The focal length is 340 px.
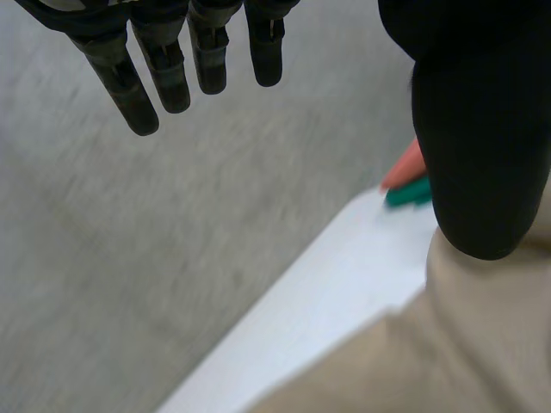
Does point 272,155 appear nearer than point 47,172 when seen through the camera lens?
No

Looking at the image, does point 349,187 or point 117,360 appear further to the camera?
point 349,187

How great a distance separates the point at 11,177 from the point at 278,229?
53.9 cm

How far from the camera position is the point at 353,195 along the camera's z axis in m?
1.005

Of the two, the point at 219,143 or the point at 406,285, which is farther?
the point at 219,143

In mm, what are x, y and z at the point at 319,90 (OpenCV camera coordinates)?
(134, -365, 1038)

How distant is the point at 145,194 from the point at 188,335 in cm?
29.3

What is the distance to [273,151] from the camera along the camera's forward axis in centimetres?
88.5

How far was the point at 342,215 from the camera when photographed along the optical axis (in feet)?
2.962

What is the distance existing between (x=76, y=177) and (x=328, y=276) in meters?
0.502

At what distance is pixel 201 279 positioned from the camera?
705 mm

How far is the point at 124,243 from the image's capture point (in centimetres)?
64.2

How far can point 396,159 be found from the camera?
1.160 meters

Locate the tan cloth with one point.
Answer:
(447, 353)

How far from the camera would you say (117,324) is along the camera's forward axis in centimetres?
60.4

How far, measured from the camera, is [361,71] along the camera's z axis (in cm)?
117.6

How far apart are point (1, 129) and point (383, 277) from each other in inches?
26.85

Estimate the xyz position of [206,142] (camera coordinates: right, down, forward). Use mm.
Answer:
(-163, -156, 788)
